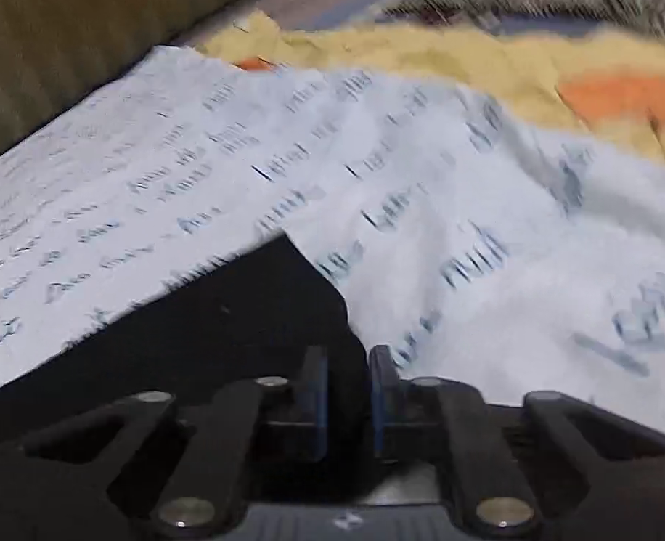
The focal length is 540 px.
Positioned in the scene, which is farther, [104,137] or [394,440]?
[104,137]

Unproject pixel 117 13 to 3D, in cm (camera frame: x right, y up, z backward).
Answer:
(-49.1, 56.9, -104.6)

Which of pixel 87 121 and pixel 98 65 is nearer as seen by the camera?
pixel 87 121

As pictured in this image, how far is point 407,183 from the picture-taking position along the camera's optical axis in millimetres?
254

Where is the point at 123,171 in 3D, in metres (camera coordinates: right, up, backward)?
(-0.189, 0.086, -0.453)

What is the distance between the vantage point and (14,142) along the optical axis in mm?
1021

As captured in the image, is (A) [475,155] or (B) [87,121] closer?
(A) [475,155]

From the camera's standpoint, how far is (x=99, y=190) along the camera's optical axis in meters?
0.44

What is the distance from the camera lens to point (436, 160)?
257 millimetres

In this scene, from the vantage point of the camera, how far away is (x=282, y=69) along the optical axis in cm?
46.9

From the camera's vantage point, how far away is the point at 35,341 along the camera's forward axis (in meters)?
0.28

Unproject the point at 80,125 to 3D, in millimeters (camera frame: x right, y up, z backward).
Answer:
(-343, 191, -656)

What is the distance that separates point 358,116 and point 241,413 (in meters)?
0.28

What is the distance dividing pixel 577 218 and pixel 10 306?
0.35 metres

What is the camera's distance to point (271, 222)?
11.27 inches

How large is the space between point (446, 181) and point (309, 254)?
72 millimetres

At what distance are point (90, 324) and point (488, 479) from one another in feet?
0.84

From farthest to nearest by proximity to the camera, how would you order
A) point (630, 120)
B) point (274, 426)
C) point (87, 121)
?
point (87, 121), point (630, 120), point (274, 426)

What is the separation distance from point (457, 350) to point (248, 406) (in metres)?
0.10

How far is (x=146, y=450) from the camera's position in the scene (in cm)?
7.5

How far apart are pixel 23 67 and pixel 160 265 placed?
982 millimetres

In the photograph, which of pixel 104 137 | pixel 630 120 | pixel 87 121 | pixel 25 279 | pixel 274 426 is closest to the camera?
pixel 274 426

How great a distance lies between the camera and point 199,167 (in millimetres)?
394
